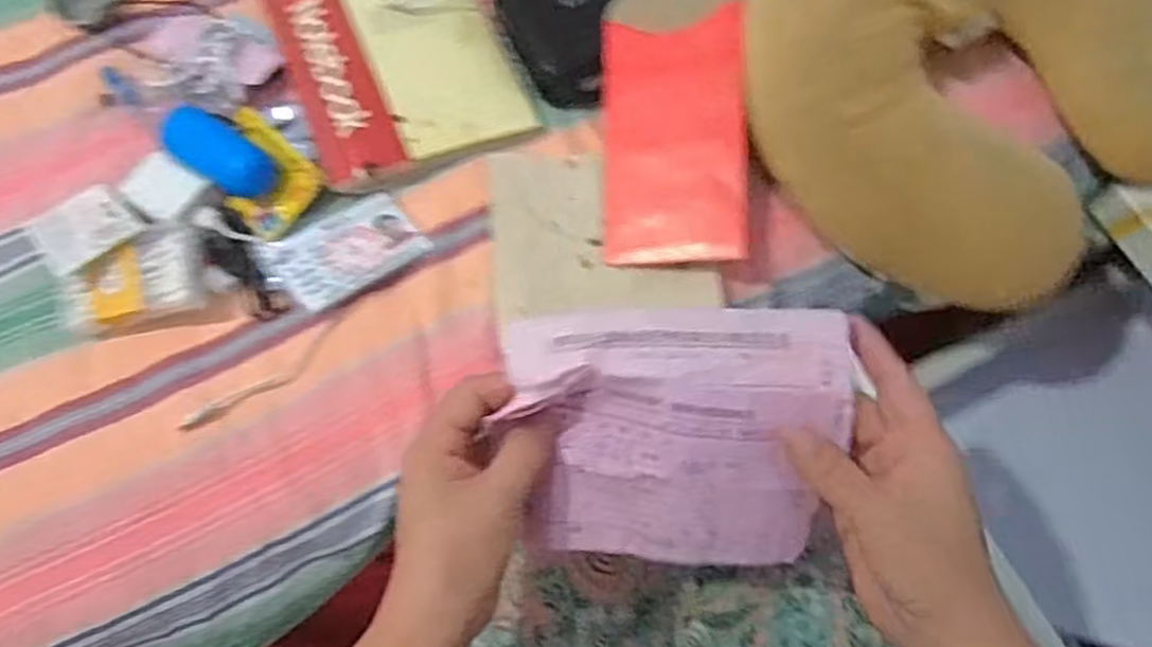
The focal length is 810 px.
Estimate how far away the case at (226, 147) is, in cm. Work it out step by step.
Endpoints: (164, 117), (275, 191)
Actual size ≈ 8.2 cm
Apparent size = √((275 - 164)² + (191 - 117)²) = 133 px
Depth = focal length × actual size / apparent size = 810 × 8.2 / 133 = 49.9 cm
